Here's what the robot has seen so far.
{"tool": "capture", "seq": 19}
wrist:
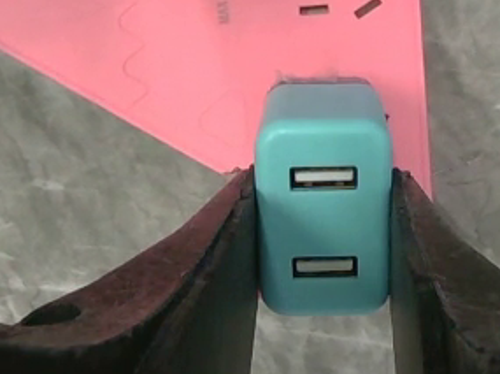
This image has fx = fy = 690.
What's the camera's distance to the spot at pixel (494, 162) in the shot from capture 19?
about 8.1 inches
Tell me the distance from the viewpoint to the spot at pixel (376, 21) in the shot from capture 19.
about 6.8 inches
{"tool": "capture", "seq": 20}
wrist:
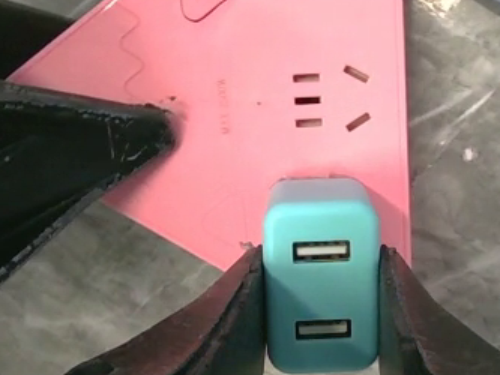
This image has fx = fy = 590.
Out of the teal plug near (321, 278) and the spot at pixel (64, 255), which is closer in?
the teal plug near (321, 278)
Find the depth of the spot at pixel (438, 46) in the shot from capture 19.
about 8.0 inches
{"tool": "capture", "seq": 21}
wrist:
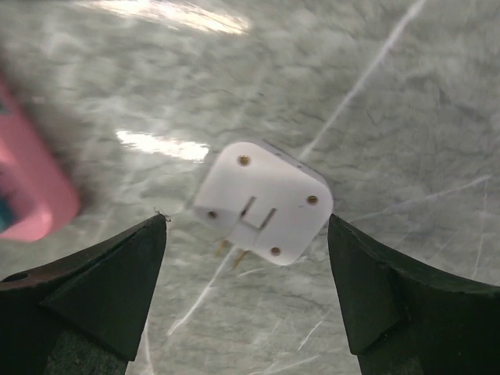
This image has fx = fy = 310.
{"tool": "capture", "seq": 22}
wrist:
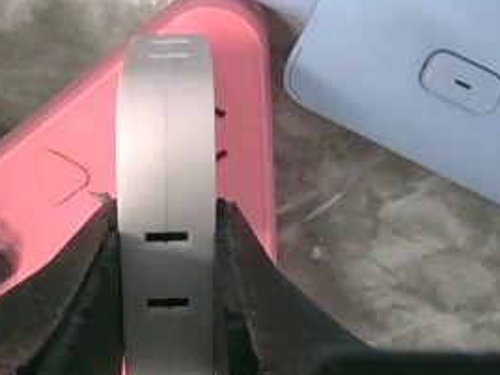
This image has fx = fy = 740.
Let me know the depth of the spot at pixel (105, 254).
about 4.7 inches
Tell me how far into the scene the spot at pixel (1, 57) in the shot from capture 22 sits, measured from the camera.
about 8.9 inches
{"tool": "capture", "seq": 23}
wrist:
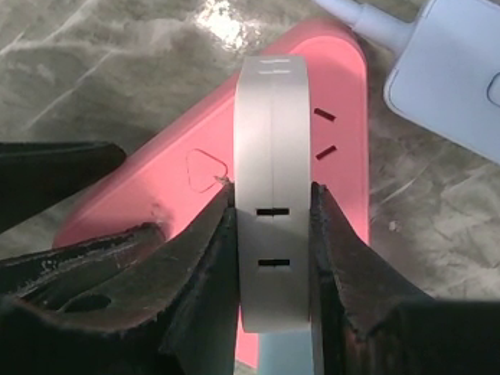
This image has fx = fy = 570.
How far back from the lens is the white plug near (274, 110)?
about 4.7 inches
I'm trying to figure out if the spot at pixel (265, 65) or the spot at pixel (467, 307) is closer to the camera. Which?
the spot at pixel (467, 307)
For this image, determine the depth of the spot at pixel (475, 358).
about 1.3 inches
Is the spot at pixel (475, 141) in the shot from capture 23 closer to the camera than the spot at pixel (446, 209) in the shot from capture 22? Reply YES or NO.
YES
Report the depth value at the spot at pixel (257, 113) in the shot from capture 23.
about 4.7 inches
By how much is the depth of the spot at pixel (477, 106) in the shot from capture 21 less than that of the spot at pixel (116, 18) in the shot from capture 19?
1.4 inches
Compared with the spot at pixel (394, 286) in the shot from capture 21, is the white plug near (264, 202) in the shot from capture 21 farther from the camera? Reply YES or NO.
YES
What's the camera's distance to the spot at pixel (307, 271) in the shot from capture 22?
about 9.4 inches
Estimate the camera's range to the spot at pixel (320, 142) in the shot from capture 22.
about 8.6 inches
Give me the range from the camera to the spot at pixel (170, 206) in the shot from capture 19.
about 9.4 inches
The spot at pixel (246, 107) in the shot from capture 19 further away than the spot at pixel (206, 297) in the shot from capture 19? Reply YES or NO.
YES
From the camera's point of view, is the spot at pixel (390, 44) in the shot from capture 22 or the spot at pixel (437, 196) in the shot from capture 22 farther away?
the spot at pixel (437, 196) in the shot from capture 22
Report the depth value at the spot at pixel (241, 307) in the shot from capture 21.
about 8.1 inches
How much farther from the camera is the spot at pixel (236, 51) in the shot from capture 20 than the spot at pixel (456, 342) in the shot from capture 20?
about 3.3 inches
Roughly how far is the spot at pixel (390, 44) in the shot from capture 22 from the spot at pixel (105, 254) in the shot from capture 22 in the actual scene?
about 3.5 inches
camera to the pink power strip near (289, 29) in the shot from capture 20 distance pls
about 6.4 inches
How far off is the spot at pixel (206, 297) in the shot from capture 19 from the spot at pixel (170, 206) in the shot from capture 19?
about 6.1 inches
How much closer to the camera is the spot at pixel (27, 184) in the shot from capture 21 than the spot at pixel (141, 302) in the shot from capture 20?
3.2 inches
